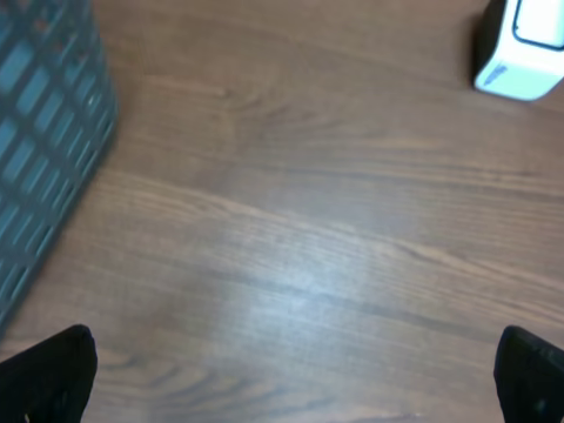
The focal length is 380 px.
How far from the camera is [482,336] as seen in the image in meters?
0.380

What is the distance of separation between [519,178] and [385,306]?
0.747 ft

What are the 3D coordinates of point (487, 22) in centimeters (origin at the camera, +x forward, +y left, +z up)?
(46.1, -25.2, 23.2)

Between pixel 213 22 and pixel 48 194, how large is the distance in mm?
278

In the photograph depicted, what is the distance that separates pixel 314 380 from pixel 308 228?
14.3 centimetres

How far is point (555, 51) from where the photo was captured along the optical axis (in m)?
0.410

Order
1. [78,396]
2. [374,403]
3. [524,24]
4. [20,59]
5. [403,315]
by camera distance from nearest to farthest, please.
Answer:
[78,396]
[20,59]
[374,403]
[403,315]
[524,24]

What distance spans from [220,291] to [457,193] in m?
0.278

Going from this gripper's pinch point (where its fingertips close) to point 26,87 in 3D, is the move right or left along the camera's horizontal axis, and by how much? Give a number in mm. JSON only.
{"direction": "left", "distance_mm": 141}

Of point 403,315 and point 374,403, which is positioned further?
point 403,315

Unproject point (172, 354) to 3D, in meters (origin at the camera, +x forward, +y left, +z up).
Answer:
(0.342, 0.098, -0.128)

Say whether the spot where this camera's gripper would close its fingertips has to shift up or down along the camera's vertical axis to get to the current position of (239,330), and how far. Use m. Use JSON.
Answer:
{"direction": "down", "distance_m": 0.076}

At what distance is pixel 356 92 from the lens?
440mm

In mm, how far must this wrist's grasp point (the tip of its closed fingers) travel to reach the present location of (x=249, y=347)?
273

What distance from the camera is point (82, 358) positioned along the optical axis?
91mm

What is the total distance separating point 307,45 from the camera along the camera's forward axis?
450mm

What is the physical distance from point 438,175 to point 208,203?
25.4cm

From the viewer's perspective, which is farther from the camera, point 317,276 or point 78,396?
point 317,276

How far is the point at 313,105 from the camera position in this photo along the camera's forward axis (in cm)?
42.9

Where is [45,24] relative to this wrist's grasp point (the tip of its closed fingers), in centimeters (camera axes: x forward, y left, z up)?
(11.1, 12.8, 13.5)

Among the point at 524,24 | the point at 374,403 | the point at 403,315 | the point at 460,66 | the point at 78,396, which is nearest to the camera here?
the point at 78,396

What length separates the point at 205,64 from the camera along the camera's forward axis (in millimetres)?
425

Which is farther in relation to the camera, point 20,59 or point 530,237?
point 530,237

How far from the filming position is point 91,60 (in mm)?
265

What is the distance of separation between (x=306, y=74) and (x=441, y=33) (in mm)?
193

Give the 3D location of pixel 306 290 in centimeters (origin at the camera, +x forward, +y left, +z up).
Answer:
(37.1, -2.4, -7.7)

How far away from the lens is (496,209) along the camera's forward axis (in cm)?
42.1
